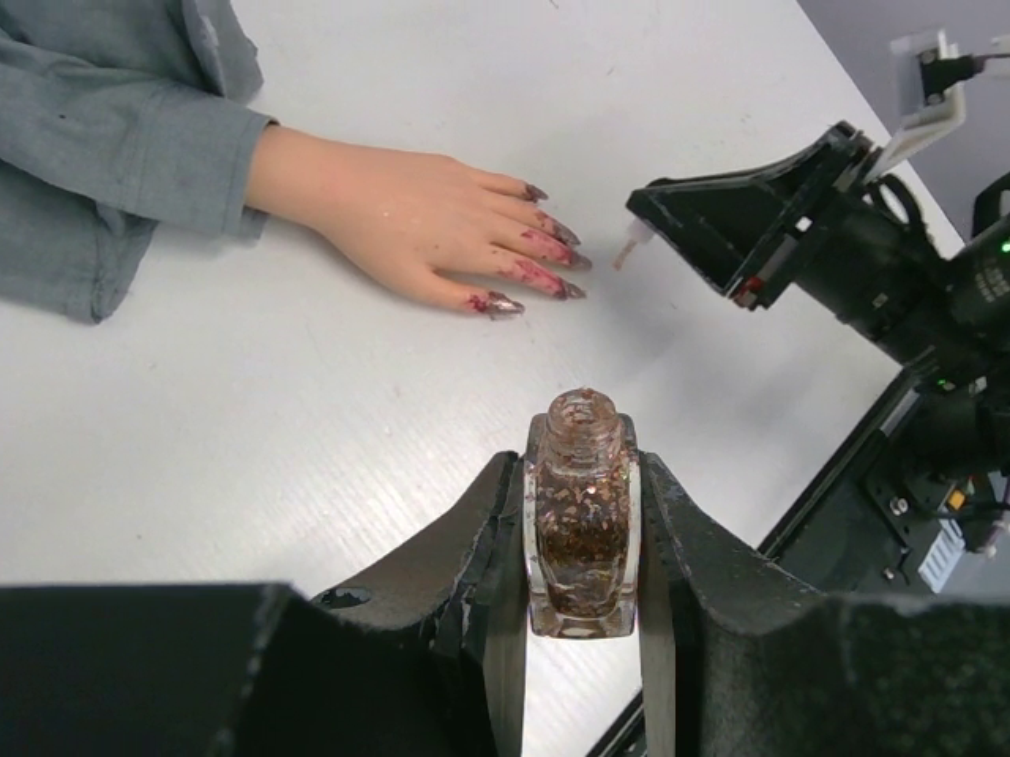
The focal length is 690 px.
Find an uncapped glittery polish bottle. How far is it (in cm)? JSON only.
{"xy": [584, 529], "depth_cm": 11.6}
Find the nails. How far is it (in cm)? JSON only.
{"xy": [576, 262], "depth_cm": 46.0}
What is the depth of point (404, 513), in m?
0.375
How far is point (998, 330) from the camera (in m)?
0.318
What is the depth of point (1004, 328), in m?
0.316
